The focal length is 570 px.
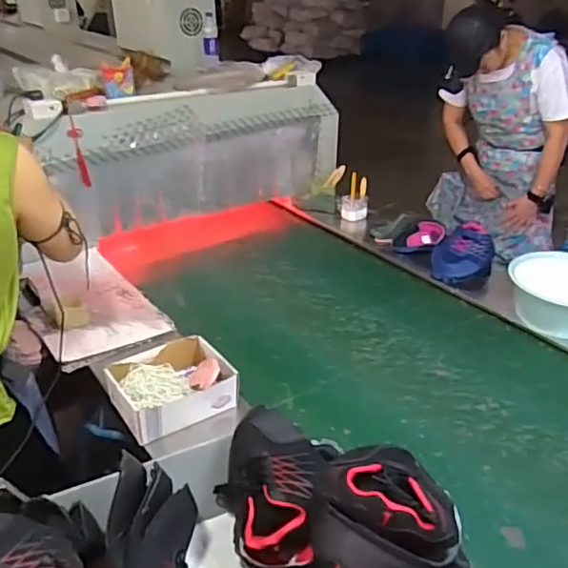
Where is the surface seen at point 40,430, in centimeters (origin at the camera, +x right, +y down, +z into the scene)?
(-52.7, 31.6, 123.1)

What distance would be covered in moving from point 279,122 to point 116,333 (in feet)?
3.685

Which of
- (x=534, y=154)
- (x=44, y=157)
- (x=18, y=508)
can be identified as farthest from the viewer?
(x=534, y=154)

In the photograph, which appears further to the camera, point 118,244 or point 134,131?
point 118,244

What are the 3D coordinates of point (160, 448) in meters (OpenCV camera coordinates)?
(-0.252, 0.336, 1.164)

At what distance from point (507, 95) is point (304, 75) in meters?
0.764

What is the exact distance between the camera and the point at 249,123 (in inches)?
84.86

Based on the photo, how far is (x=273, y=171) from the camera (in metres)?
2.293

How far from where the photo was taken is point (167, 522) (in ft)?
2.630

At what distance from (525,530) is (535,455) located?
7.48 inches

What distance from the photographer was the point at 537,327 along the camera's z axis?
1599 mm

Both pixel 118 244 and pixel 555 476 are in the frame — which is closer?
pixel 555 476

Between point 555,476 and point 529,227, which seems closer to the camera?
point 555,476

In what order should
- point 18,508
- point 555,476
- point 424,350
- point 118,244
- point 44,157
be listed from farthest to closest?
point 118,244 > point 44,157 > point 424,350 > point 555,476 > point 18,508

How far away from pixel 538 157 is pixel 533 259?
72.3 cm

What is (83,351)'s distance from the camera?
1.441m

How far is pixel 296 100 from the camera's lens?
7.289 ft

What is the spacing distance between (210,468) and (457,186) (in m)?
1.899

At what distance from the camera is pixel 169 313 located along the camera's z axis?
5.447ft

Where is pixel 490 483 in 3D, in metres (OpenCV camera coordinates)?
(0.399, 0.386, 1.100)

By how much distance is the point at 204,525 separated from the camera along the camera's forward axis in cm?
98.1

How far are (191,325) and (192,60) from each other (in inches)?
64.58

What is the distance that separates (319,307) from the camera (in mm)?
1691
